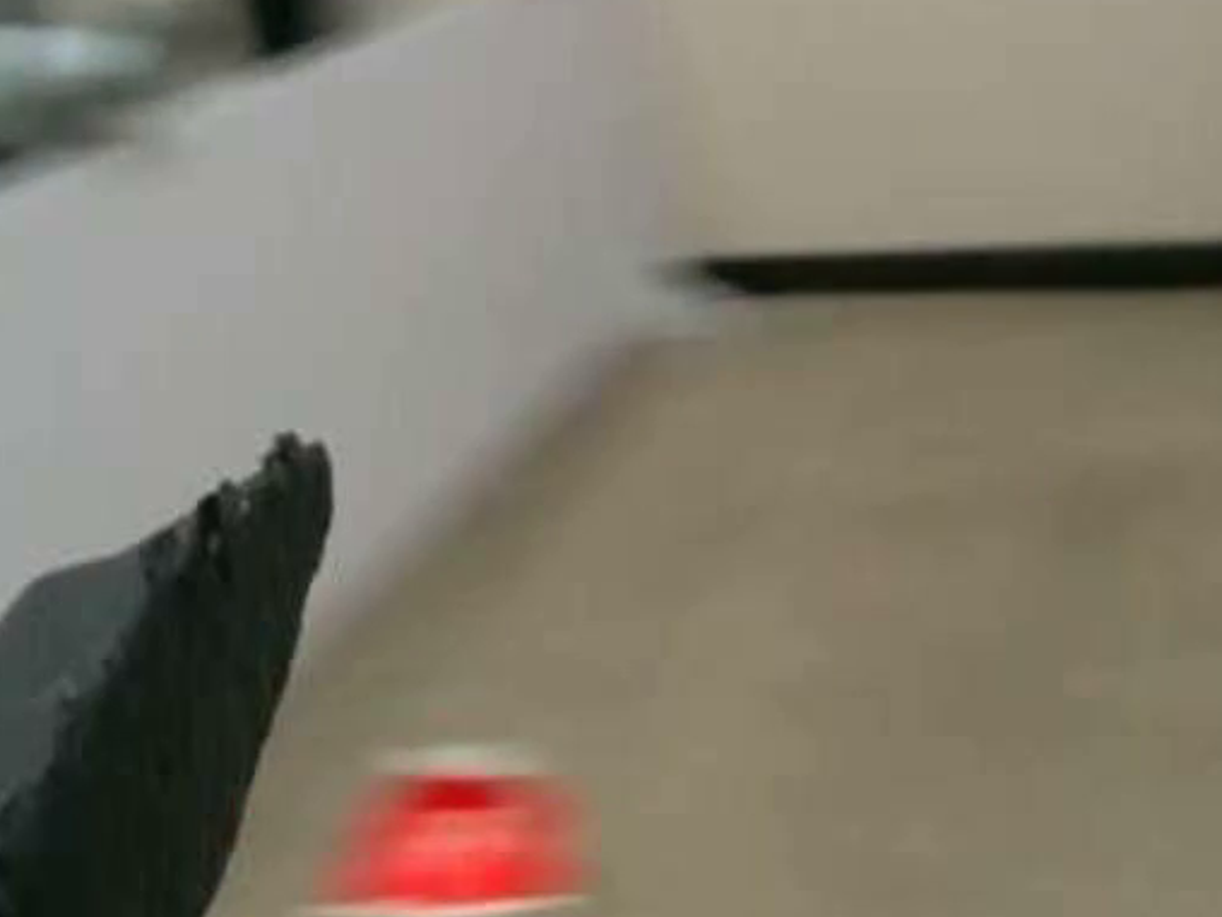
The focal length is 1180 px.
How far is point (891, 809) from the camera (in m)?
0.872
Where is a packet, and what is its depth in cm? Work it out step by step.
Location: (455, 841)
Endpoints: (340, 837), (585, 837)
Size in the image = 585 - 340 = 245 px
True size: about 18.5 cm
Depth = focal length * true size / size in the image = 1180 * 18.5 / 245 = 89.1 cm
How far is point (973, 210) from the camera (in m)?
1.596
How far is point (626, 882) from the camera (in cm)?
86.2
